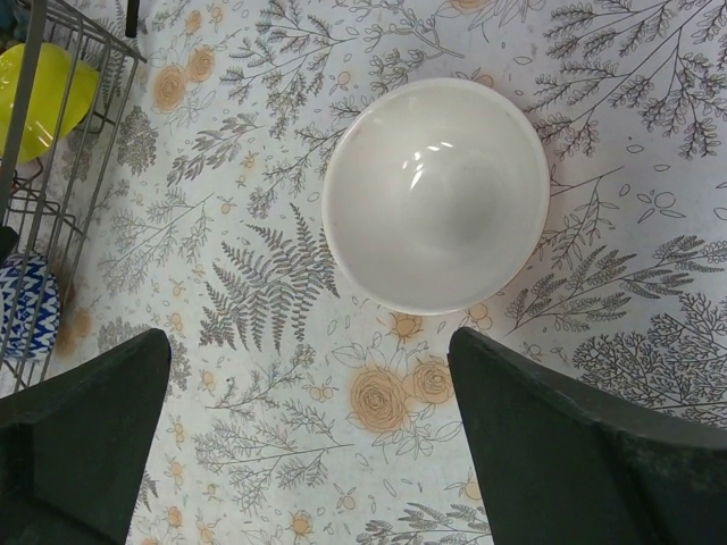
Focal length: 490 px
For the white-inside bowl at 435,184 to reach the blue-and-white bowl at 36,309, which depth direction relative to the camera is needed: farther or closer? Farther.
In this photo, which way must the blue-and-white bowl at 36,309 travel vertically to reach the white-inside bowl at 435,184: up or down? Up.
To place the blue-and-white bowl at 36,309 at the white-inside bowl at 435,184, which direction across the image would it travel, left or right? Right.
